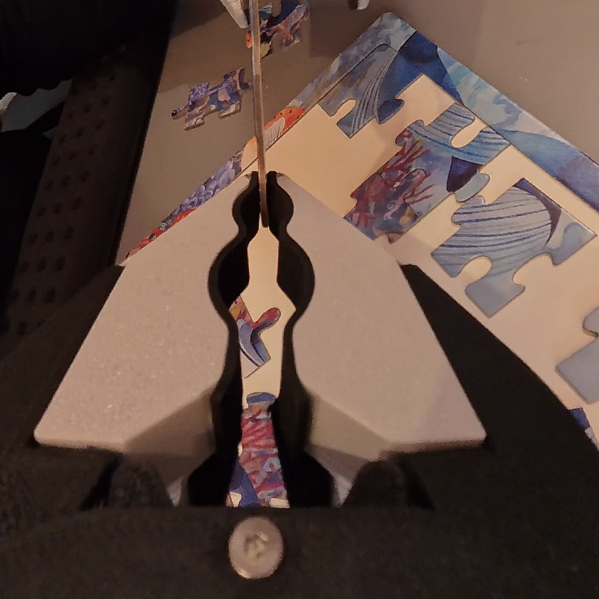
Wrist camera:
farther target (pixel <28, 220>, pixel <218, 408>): Pixel <28, 220>.
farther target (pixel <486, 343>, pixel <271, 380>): Pixel <271, 380>.
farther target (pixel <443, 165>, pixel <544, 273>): Pixel <443, 165>.
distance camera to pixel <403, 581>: 2.1 inches.
